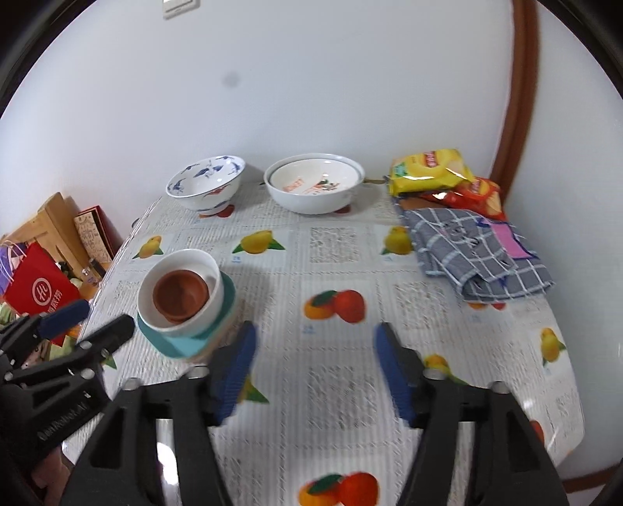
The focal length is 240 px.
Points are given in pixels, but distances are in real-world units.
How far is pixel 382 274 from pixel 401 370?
283 mm

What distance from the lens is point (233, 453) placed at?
191 millimetres

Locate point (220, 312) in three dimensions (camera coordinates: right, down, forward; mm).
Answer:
(-116, 57, 271)

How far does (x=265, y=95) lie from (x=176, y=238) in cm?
36.0

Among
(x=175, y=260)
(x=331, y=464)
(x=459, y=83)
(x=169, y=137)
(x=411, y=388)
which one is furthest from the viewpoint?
(x=169, y=137)

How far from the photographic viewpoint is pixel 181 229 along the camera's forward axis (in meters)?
0.448

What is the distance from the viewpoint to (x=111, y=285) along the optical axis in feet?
1.135

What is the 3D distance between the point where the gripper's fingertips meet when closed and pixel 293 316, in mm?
189

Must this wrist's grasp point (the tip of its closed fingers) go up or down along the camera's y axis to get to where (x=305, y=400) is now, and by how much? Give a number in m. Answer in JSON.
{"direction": "down", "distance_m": 0.114}

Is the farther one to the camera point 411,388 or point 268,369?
point 268,369

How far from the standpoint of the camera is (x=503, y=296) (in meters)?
0.296

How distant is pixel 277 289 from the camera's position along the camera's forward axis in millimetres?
343

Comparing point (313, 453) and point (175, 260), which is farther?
point (175, 260)

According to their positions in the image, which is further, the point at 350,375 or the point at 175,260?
the point at 175,260

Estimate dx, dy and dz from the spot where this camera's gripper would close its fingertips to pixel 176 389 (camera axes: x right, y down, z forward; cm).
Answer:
(-5.1, 0.7, -6.3)

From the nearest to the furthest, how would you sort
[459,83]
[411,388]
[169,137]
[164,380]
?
[411,388] → [164,380] → [459,83] → [169,137]

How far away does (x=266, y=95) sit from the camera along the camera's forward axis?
0.419m

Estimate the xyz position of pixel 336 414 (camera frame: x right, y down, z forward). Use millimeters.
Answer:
(22, 163, 226)

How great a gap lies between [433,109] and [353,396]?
60.2 cm

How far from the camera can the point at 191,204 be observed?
41.1cm

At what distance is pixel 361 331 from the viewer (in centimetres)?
29.7

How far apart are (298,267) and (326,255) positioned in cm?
5.1

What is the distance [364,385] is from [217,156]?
55.5cm

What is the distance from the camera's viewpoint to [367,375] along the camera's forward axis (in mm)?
257

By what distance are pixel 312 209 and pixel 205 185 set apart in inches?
11.52

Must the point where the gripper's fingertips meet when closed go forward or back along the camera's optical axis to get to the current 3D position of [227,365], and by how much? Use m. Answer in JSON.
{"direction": "back", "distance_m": 0.046}

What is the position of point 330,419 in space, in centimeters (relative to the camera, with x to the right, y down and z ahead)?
(1.6, 16.7, 22.2)
